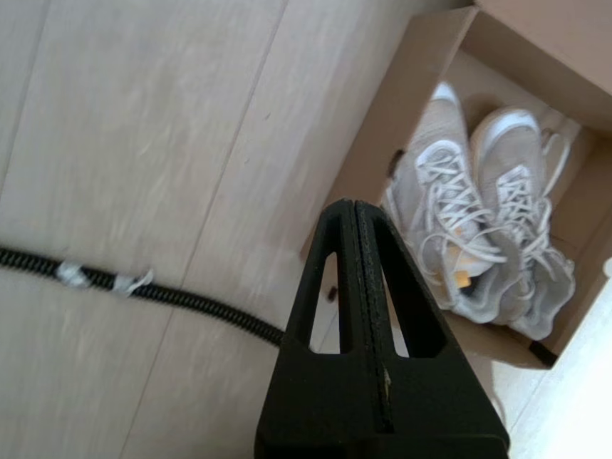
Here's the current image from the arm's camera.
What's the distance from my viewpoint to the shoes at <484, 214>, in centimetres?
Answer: 51.3
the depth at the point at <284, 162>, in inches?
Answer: 21.0
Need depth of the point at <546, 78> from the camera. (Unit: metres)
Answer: 0.476
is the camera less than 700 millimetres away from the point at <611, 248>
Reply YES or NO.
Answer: YES
